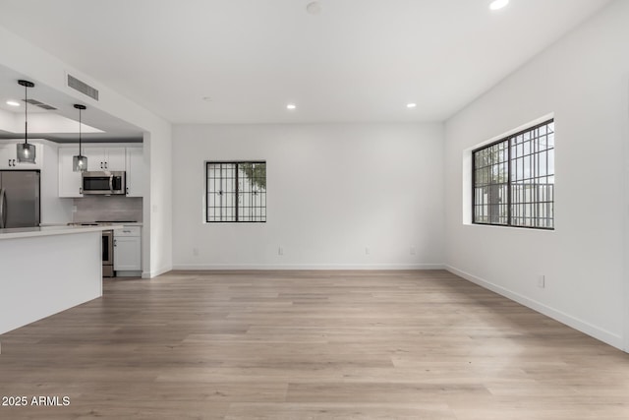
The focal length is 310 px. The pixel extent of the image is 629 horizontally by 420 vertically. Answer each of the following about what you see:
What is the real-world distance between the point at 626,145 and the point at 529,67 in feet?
5.33

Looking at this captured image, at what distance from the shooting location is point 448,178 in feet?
19.5

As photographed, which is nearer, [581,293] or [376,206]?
[581,293]

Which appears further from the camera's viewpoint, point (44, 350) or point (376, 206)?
point (376, 206)

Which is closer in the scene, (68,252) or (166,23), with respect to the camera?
(166,23)

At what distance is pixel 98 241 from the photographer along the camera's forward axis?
14.0 ft

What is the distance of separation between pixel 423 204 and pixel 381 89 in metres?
2.59

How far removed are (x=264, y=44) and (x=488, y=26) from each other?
2143 mm

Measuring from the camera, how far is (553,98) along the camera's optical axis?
3.29 metres

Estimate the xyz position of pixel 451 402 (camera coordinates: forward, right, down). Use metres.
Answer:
(1.82, 0.79, 1.12)

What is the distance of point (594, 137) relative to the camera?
9.17 feet

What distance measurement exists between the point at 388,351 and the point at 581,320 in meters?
1.95

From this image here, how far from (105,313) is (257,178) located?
3588mm

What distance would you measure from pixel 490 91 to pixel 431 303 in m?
3.07

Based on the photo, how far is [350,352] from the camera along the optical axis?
248 centimetres

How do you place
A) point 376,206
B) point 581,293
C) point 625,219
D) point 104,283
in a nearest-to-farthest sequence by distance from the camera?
1. point 625,219
2. point 581,293
3. point 104,283
4. point 376,206

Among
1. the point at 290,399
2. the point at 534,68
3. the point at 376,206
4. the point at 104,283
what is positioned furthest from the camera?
the point at 376,206

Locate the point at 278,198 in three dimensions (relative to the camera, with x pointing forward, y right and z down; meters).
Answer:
(6.17, -0.70, -0.23)

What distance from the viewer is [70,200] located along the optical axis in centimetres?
607

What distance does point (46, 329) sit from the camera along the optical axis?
305cm

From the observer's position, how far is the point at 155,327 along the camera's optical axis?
308 cm

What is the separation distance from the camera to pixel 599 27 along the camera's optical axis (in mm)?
2727

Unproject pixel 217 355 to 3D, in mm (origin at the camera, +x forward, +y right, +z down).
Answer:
(2439, -752, 1130)
